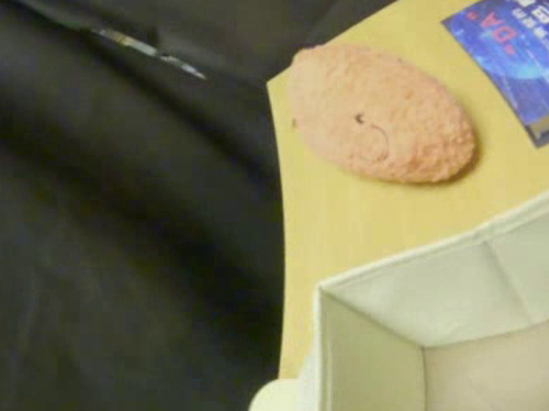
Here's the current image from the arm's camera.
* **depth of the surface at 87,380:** 43.1 cm
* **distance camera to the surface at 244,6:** 65.3 cm
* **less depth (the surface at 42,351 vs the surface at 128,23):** the surface at 42,351
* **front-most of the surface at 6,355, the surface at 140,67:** the surface at 6,355
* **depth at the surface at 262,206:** 70.4 cm
